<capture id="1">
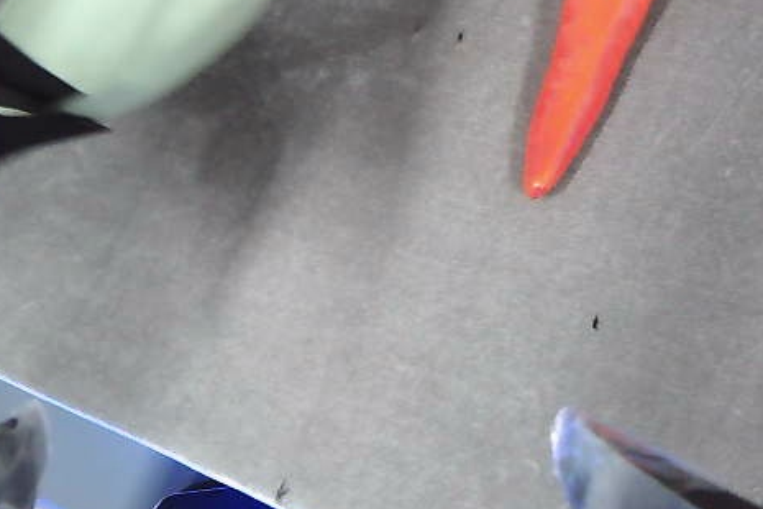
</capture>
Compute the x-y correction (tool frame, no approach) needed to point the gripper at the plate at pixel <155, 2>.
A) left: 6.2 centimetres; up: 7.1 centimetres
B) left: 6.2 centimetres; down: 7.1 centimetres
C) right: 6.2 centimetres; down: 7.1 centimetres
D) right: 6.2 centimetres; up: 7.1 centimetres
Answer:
A
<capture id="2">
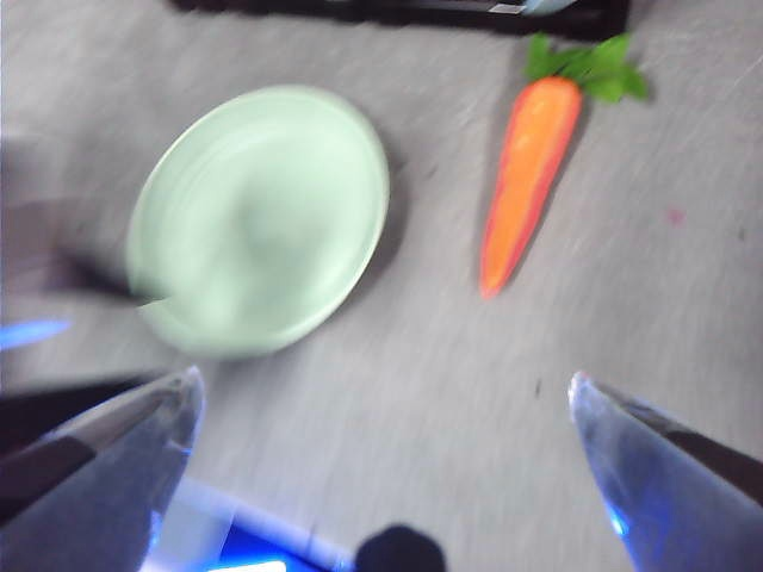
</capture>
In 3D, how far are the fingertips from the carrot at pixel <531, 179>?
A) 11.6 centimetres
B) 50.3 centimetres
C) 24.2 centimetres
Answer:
C
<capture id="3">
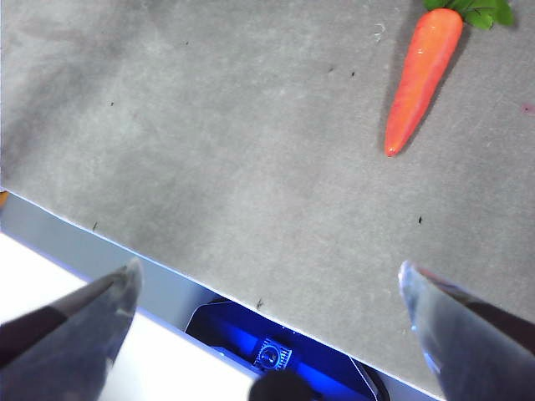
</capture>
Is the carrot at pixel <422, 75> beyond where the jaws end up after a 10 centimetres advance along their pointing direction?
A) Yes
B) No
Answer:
A
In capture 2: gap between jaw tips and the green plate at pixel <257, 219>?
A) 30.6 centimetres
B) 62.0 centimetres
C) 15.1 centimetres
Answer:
A
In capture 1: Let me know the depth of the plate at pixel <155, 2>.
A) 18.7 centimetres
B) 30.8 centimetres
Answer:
B
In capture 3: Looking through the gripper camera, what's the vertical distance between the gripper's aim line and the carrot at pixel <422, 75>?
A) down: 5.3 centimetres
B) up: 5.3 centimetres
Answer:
B
